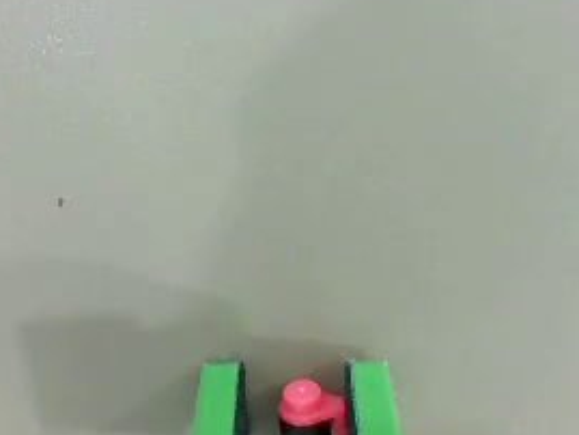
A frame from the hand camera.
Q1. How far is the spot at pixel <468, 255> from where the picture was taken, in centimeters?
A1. 15.3 centimeters.

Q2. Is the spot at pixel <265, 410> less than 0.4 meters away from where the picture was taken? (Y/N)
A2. Y.

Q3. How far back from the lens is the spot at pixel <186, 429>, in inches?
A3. 6.5 inches.

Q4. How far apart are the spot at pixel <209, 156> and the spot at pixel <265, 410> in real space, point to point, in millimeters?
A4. 58 millimeters.

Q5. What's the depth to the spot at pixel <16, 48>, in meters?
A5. 0.129 meters.

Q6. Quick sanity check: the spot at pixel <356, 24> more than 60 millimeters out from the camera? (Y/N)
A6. Y.

